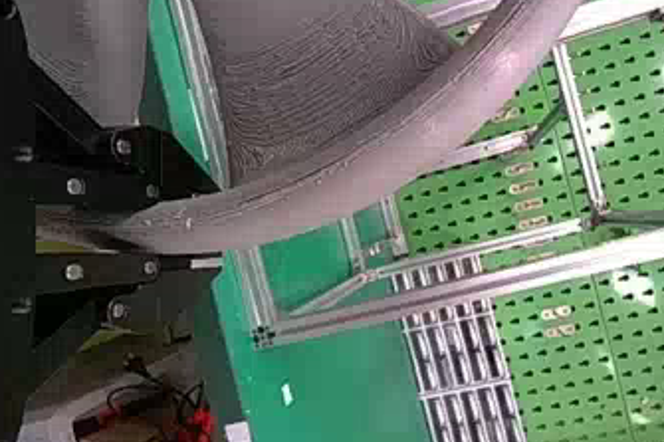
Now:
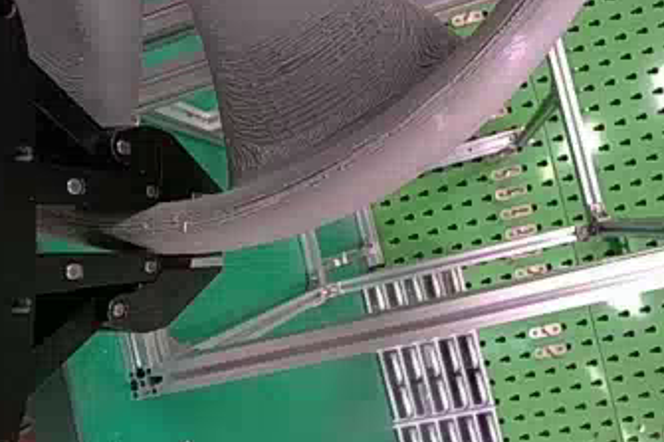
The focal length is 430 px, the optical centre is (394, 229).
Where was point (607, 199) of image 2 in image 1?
[611, 192]
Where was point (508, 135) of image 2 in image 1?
[521, 135]
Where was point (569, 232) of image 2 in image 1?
[576, 223]
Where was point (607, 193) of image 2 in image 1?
[612, 186]
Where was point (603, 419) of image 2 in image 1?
[609, 392]
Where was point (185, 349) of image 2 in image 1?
[285, 315]
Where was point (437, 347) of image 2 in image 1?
[458, 327]
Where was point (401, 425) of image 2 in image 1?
[426, 396]
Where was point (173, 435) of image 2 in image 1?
[280, 378]
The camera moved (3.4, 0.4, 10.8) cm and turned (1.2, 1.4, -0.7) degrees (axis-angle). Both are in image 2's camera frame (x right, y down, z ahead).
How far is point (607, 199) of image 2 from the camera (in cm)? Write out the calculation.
Same point in image 1: (611, 192)
Lens distortion: small
Corrected for the turn = (611, 192) rotated by (-1.2, -1.4, 0.7) degrees = (598, 204)
Shift in x = 598 - 607 = -9 px, too small to triangulate
Depth by eye ≈ 103.1 cm
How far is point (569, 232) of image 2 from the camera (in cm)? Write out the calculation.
Same point in image 1: (576, 223)
Lens distortion: small
Corrected for the turn = (576, 223) rotated by (-1.2, -1.4, 0.7) degrees = (564, 234)
Shift in x = 564 - 569 = -5 px, too small to triangulate
Depth by eye ≈ 60.7 cm
